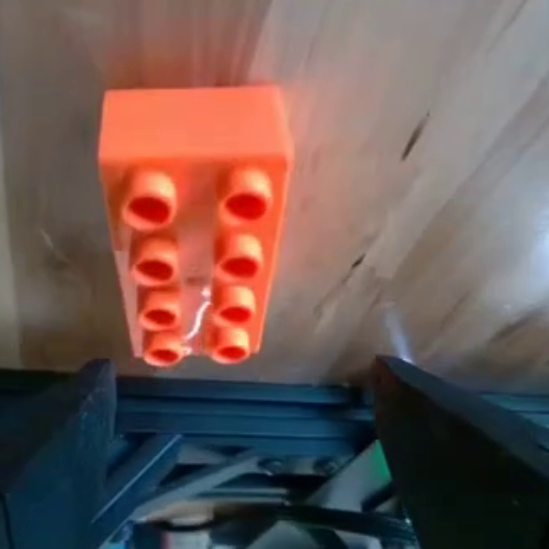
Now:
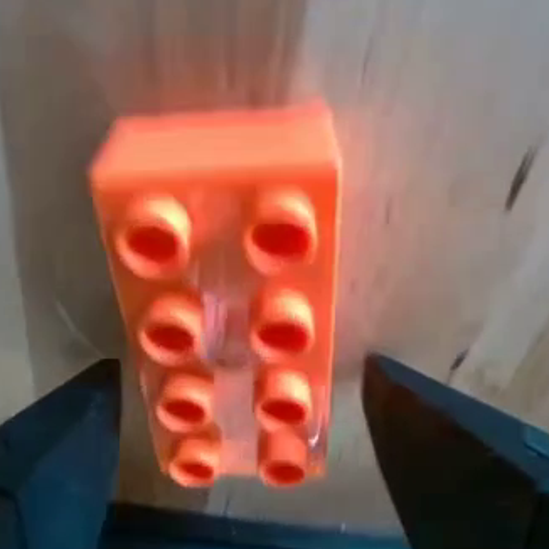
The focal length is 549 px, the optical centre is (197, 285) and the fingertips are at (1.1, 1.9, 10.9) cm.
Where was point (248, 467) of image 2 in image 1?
[204, 350]
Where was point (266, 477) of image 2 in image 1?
[217, 356]
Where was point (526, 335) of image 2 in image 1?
[407, 243]
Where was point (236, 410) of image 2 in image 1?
[197, 311]
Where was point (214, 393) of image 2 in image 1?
[182, 301]
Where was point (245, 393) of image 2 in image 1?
[204, 299]
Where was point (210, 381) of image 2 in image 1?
[179, 293]
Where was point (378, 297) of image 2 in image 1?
[302, 217]
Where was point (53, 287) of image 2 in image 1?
[35, 215]
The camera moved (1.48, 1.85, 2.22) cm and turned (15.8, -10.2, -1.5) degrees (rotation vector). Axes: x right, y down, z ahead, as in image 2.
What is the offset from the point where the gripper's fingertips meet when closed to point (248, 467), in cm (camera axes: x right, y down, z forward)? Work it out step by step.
In image 1: (204, 350)
Lens distortion: small
Without the rotation = (204, 350) rotated by (-15.8, 10.2, 1.5) degrees = (304, 518)
Disparity in x = 304 − 248 = 56 px
Pixels from centre = 304 − 197 = 107 px
Depth = (focal length × move right − pixels from centre × move ahead) / disparity = (549 × 1.48 − 107 × 2.22) / 56 = (812.52 − 237.54) / 56 = 574.98 / 56 = 10.3 cm
Right of the camera = (x − centre x) × depth / focal length = (248 − 197) × 10.3 / 549 = 1.0 cm
Down from the camera = (y − centre y) × depth / focal length = (467 − 285) × 10.3 / 549 = 3.4 cm
From the fingertips = (right, down, depth) − fingertips = (1.0, 3.4, 10.3) − (1.1, 1.9, 10.9) = (-0.1, 1.5, -0.6) cm
Between the fingers? maybe
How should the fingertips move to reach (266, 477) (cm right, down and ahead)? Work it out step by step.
In image 1: (217, 356)
Lens distortion: small
Without the rotation = (217, 356) rotated by (-15.8, 10.2, 1.5) degrees = (319, 526)
Disparity in x = 319 − 266 = 53 px
Pixels from centre = 319 − 197 = 122 px
Depth = (focal length × move right − pixels from centre × move ahead) / disparity = (549 × 1.48 − 122 × 2.22) / 53 = (812.52 − 270.84) / 53 = 541.68 / 53 = 10.2 cm
Right of the camera = (x − centre x) × depth / focal length = (266 − 197) × 10.2 / 549 = 1.3 cm
Down from the camera = (y − centre y) × depth / focal length = (477 − 285) × 10.2 / 549 = 3.6 cm
From the fingertips = (right, down, depth) − fingertips = (1.3, 3.6, 10.2) − (1.1, 1.9, 10.9) = (0.2, 1.7, -0.7) cm
Between the fingers? maybe
